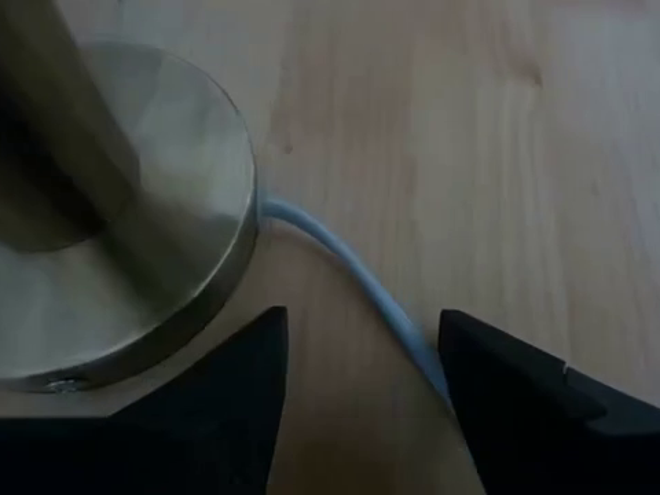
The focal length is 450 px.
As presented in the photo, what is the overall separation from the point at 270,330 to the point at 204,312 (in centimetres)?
2.6

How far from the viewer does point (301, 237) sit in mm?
124

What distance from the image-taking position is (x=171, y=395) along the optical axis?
0.06m

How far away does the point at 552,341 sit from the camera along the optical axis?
115 millimetres

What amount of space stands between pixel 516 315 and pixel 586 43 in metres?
0.11

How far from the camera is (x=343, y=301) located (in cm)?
11.7

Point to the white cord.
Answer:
[371,286]

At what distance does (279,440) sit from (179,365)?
1.20 inches

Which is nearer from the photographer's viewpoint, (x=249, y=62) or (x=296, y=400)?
(x=296, y=400)

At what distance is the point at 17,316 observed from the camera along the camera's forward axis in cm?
10.0

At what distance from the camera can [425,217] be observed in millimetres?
129

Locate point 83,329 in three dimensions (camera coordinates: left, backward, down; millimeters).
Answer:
(56, -99, 19)

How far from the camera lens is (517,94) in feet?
0.49

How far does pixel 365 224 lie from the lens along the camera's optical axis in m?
0.13

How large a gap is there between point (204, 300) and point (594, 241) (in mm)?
108

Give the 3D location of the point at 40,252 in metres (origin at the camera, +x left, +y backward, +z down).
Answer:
(0.069, -0.104, 0.001)

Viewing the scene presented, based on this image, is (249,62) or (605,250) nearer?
(605,250)

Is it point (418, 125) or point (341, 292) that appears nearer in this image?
point (341, 292)
